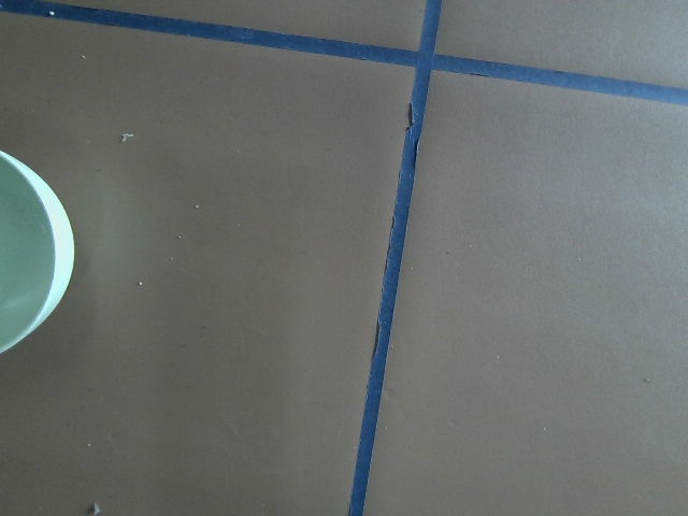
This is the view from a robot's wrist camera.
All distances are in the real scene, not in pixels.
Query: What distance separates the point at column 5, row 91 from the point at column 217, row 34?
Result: roughly 151mm
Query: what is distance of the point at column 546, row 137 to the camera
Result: The camera is 333mm from the point at column 546, row 137.
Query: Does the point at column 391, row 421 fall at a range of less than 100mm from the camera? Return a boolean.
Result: false
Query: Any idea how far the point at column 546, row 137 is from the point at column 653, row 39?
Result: Just about 94mm.
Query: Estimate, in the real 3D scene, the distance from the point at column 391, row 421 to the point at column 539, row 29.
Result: They're about 284mm apart.
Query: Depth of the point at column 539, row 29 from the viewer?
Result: Close to 327mm.
